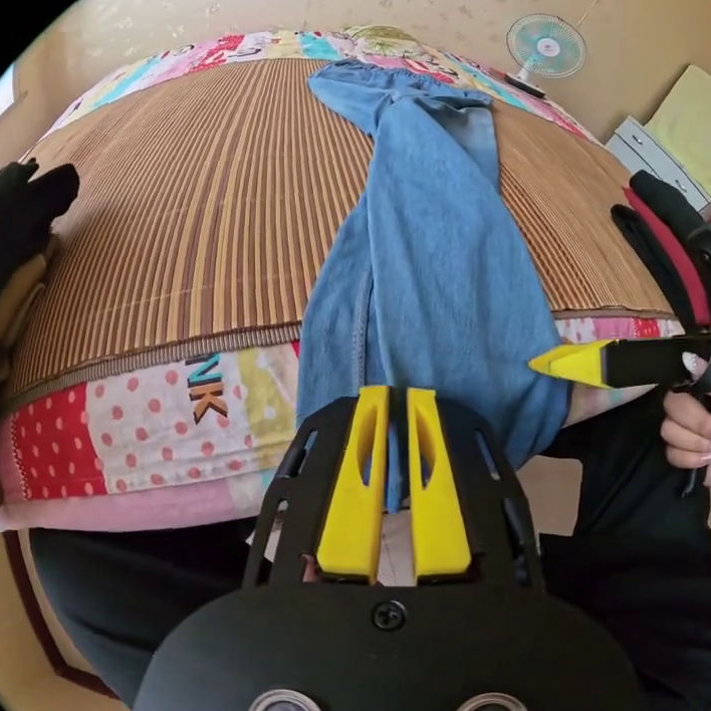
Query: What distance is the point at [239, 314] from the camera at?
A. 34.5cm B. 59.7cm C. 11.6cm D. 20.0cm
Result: D
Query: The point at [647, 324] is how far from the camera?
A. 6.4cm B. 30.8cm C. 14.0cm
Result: B
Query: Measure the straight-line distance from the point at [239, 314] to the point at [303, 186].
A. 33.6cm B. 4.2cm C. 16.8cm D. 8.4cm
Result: C
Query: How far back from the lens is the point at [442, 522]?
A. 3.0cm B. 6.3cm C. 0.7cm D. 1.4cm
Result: B
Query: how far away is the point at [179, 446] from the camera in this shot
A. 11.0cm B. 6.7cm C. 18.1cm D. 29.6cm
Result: C
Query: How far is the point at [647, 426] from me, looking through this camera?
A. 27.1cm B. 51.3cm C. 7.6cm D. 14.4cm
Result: A
